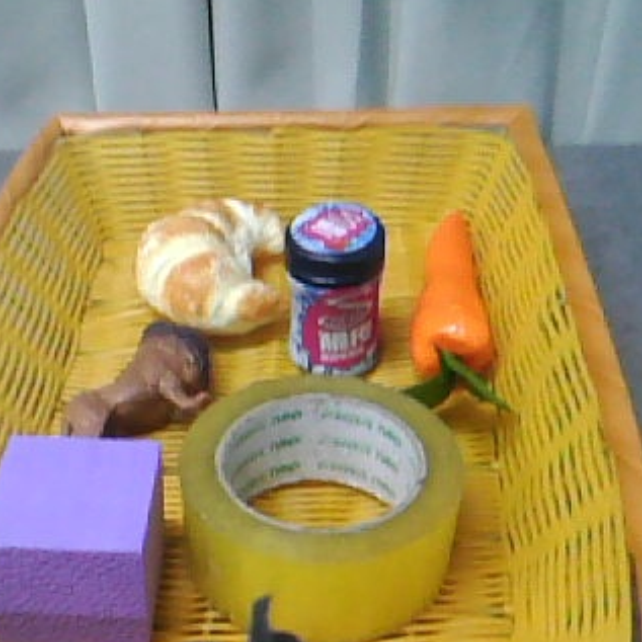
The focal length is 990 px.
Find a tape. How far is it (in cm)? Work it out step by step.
Location: (349, 584)
Endpoints: (185, 510), (458, 510)
Size in the image = 458 - 185 = 273 px
Real size ~ 10.1 cm
Distance = focal length * real size / size in the image = 990 * 10.1 / 273 = 36.6 cm
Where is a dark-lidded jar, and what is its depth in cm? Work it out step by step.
Location: (337, 235)
Endpoints: (292, 287), (379, 287)
Size in the image = 379 - 292 = 87 px
Real size ~ 4.1 cm
Distance = focal length * real size / size in the image = 990 * 4.1 / 87 = 46.7 cm
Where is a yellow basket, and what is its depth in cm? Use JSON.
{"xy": [557, 610], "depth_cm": 36.1}
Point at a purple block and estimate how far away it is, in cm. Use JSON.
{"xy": [71, 527], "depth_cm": 34.9}
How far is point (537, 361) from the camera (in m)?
0.45
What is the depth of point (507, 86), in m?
0.69
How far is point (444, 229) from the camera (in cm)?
55.5
